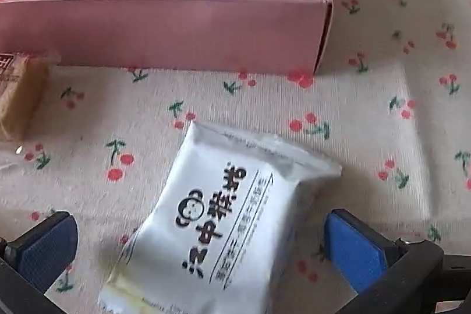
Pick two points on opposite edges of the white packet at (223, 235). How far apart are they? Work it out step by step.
Actual size ≈ 4.9 cm
Edge pixels: (155, 205), (284, 263)
Size in pixels = √((284 - 155)² + (263 - 205)²) = 141 px
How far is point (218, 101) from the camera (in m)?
0.19
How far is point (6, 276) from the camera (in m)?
0.07
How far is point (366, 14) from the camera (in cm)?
21.5
